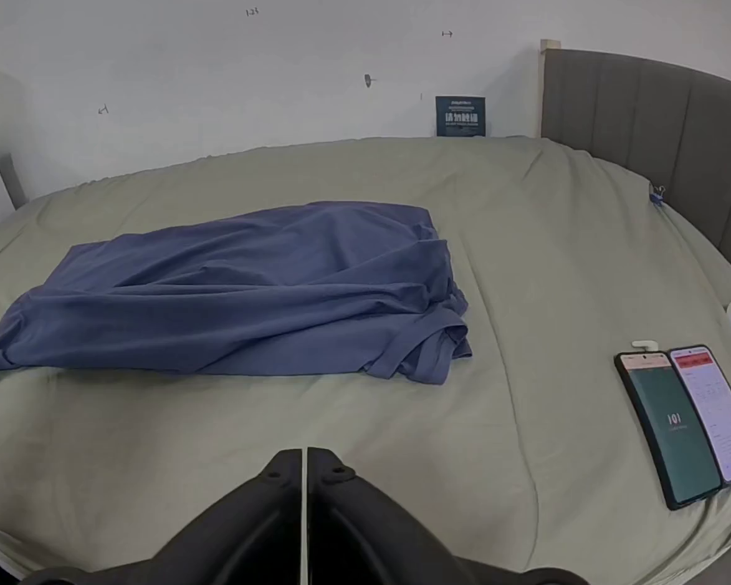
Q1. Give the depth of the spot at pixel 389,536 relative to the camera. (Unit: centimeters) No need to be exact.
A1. 6 centimeters or so.

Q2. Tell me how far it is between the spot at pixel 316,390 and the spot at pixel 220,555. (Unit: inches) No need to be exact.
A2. 9 inches or so.

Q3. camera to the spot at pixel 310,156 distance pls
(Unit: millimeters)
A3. Approximately 897 millimeters.

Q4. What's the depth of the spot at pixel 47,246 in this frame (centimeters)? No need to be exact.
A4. The camera is 56 centimeters from the spot at pixel 47,246.

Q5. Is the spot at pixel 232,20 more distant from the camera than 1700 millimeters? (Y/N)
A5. N

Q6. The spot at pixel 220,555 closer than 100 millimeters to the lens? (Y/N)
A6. Y

